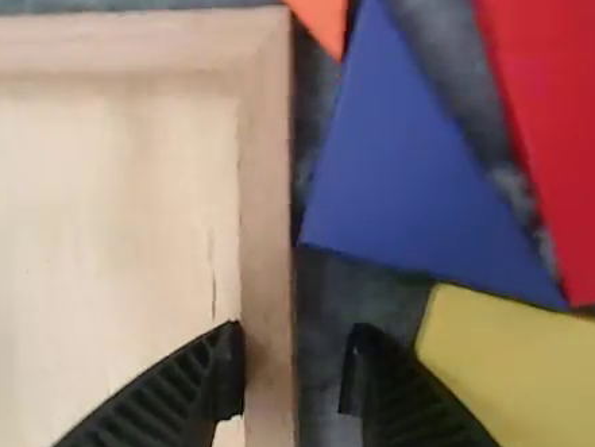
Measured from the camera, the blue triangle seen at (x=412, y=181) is 110 mm away.
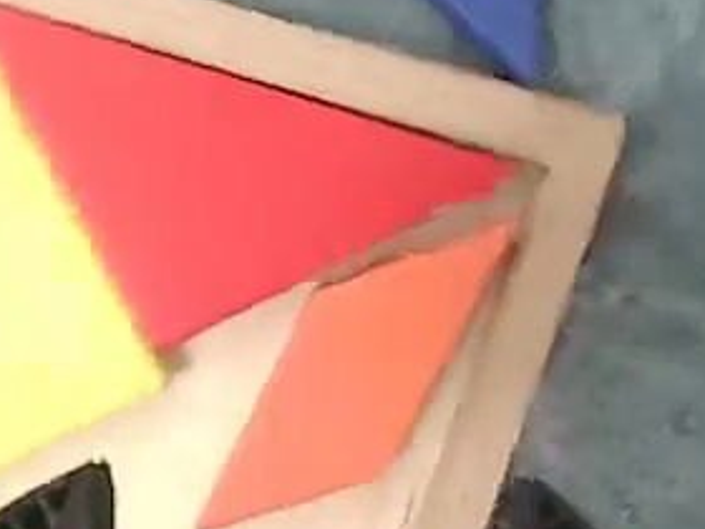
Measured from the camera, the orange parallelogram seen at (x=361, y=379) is 195 mm away.
